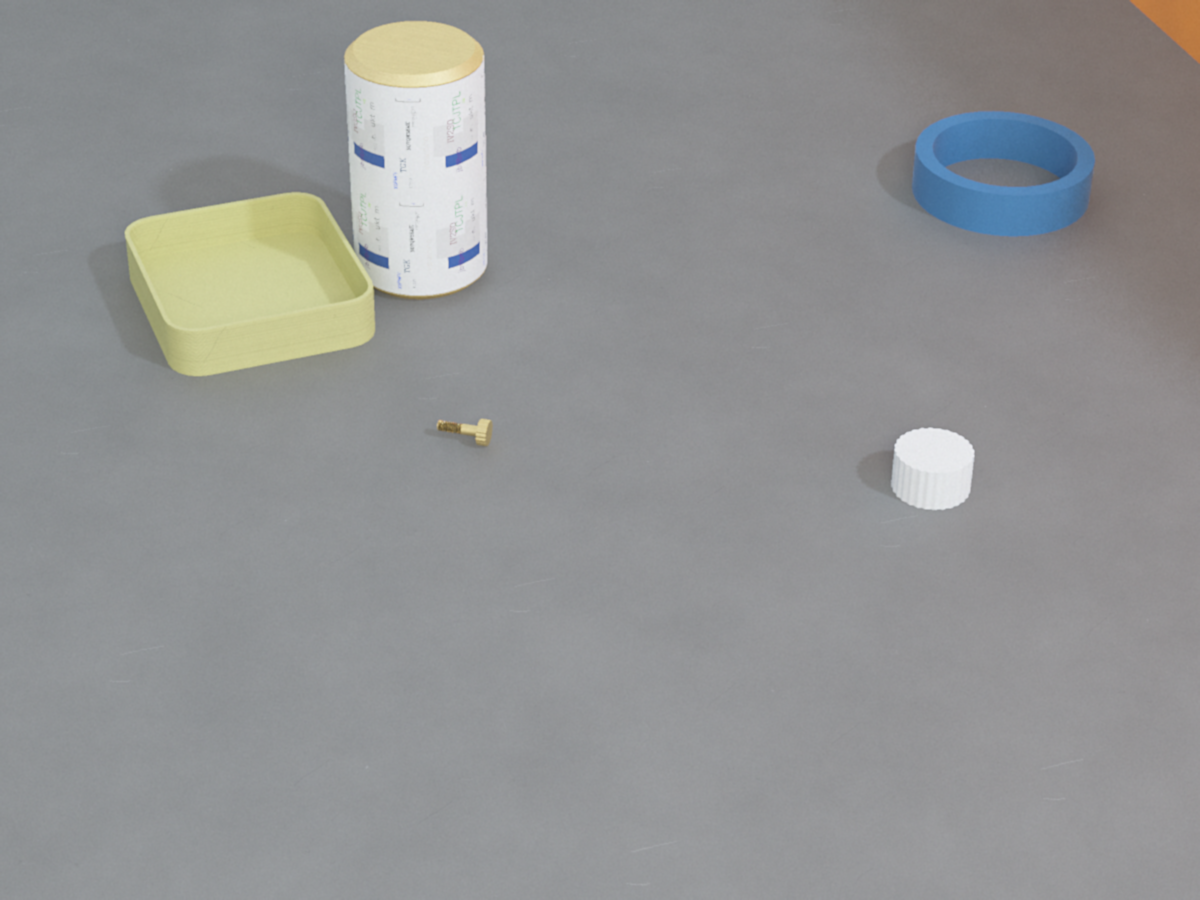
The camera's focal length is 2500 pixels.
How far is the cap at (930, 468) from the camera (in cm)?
107.6
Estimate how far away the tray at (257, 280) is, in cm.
120.5
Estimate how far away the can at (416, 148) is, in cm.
120.9
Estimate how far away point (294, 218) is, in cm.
127.4
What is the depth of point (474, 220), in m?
1.219
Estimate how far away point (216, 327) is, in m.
1.161
